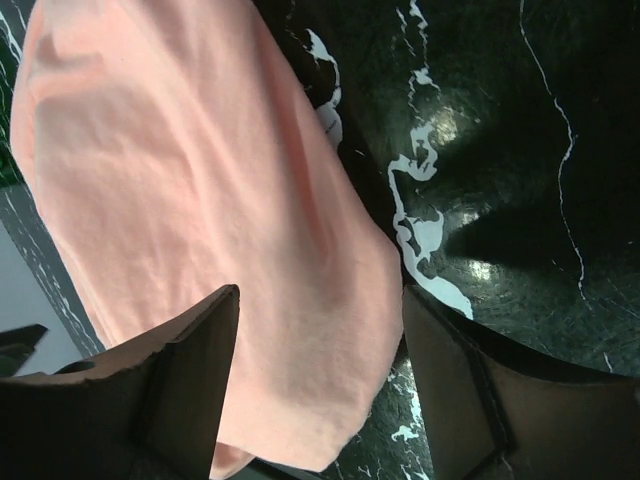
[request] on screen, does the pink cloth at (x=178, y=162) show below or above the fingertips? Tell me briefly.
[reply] The pink cloth at (x=178, y=162) appears above the fingertips in the photo.
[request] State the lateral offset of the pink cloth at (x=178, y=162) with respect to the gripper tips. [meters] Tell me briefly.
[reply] Looks like 0.074 m left.
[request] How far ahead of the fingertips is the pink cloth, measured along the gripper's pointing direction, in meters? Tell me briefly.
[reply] Roughly 0.083 m ahead of the tips.
